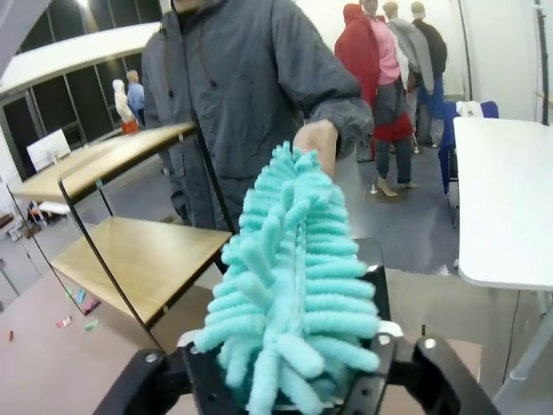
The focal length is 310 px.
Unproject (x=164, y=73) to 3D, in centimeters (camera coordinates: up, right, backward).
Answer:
(32.4, -25.4, -62.8)

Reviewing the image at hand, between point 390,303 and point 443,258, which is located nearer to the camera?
point 390,303

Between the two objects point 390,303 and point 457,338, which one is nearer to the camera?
point 457,338

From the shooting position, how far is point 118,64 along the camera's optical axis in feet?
19.772

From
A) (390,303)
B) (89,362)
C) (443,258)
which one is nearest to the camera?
(89,362)

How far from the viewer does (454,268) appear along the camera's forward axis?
157.6cm

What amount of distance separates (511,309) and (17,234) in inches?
256.47

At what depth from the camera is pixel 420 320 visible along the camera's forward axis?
1.355 metres

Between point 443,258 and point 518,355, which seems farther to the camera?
point 443,258

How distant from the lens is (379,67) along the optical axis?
190.5 cm

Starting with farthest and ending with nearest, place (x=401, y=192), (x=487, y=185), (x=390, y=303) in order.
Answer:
(x=401, y=192), (x=390, y=303), (x=487, y=185)

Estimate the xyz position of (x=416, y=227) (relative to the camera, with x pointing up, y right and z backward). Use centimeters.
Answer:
(-8.5, 96.1, -198.7)

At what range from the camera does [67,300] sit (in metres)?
0.699

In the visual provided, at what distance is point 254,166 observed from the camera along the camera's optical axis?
64.2 cm

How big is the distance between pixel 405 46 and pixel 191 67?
2.689 metres

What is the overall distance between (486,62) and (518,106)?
1.934 feet

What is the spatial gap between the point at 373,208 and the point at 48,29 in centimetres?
666.0

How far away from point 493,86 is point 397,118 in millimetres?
1695

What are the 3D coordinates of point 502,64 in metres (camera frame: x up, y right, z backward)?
(1.581, 2.367, -2.363)

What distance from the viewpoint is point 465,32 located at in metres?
2.448

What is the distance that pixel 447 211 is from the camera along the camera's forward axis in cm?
206.3

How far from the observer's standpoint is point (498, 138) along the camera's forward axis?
98.4 centimetres

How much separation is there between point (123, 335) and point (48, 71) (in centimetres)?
674.9
